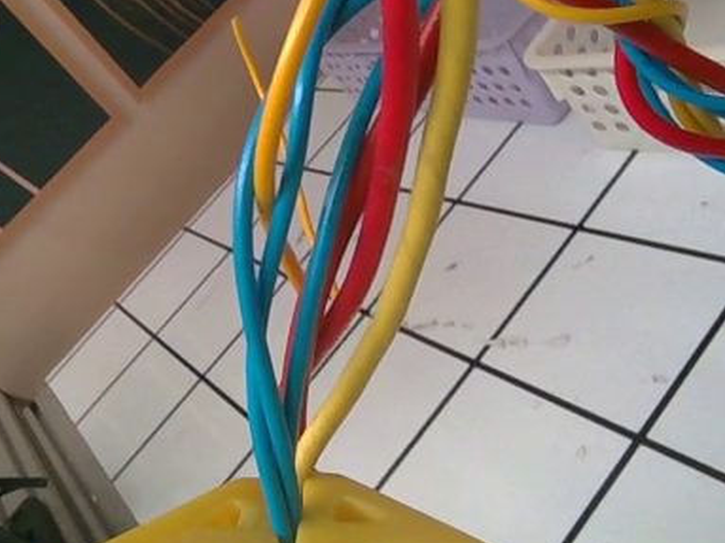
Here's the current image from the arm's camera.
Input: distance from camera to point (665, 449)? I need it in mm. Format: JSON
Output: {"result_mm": 332}
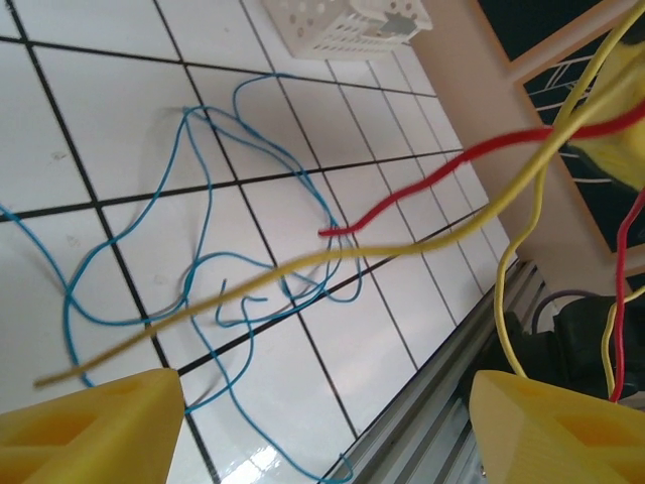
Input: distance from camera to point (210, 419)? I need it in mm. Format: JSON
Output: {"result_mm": 210}
